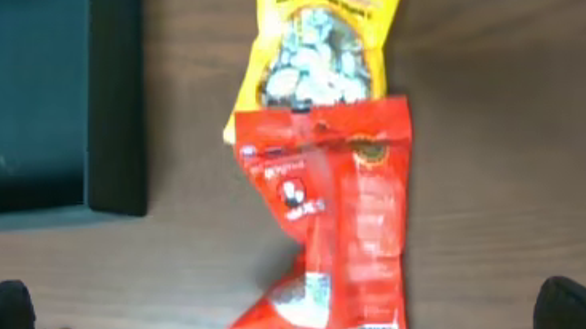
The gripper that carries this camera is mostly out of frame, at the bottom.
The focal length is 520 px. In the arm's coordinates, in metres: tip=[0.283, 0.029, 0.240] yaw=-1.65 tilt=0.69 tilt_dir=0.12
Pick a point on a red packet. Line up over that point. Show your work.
Red packet: at (337, 237)
Spot straight below the gripper: (334, 281)
Offset right in the picture ≈ 0.002 m
Offset up in the picture ≈ 0.024 m
Picture right, in the arm's axes = (cos(yaw), sin(yaw)) = (cos(-1.65), sin(-1.65)) = (-0.079, -0.997)
Picture up, in the arm's axes = (-sin(yaw), cos(yaw)) = (0.997, -0.079)
Move = offset right * picture right + offset up * picture up = 0.002 * (-0.079, -0.997) + 0.024 * (0.997, -0.079) = (0.024, -0.004) m
New position = tip + move = (0.283, 0.029) + (0.024, -0.004) = (0.307, 0.025) m
Length of the move = sqrt(0.024^2 + (-0.004)^2) = 0.024 m
Already lined up (within 0.02 m)? 0.024 >= 0.02, so no
